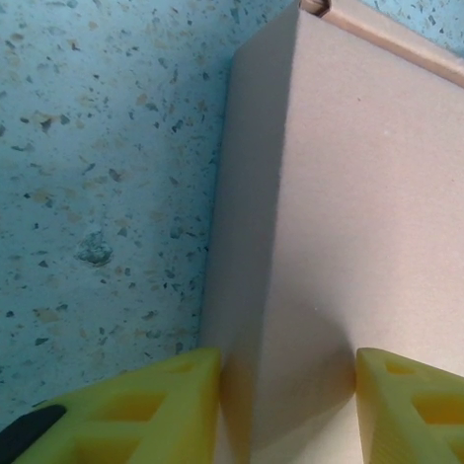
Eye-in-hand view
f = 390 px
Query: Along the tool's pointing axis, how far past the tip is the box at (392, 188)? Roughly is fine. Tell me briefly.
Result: Around 23 mm to go.
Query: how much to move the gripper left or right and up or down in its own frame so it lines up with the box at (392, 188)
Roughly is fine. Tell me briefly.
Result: Go 25 mm to the right and 38 mm up.
